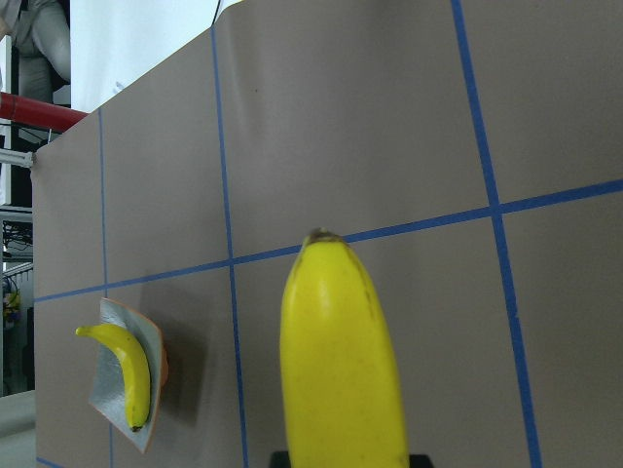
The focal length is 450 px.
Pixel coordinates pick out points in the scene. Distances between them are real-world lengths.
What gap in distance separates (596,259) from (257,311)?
0.429 m

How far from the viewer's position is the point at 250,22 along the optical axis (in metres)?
0.692

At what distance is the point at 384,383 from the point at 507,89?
403mm

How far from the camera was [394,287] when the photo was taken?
1.681 ft

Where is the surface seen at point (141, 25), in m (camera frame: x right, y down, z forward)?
(-0.423, -0.512, 1.114)

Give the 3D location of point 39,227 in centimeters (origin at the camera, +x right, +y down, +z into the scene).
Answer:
(-72.6, -1.2, 119.6)

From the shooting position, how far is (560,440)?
15.72 inches

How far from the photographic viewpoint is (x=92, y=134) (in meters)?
1.020

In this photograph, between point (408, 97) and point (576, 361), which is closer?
point (576, 361)

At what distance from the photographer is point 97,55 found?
126.3 cm

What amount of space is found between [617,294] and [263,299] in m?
0.427

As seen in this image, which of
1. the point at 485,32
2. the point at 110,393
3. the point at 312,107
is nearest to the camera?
the point at 485,32

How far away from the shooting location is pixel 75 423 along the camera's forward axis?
3.303 ft

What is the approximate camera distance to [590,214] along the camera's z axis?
394 millimetres

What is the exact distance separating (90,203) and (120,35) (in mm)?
487

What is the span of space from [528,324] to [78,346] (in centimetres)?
95.7

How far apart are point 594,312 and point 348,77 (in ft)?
1.239

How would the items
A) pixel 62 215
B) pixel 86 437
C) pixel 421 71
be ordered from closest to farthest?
pixel 421 71 → pixel 86 437 → pixel 62 215

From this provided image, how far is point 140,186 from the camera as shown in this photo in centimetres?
87.7

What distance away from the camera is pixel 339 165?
0.571 meters

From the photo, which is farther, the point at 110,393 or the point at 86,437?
the point at 86,437

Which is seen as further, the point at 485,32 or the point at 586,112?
the point at 485,32

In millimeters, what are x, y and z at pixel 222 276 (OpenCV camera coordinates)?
(-141, 70, 708)
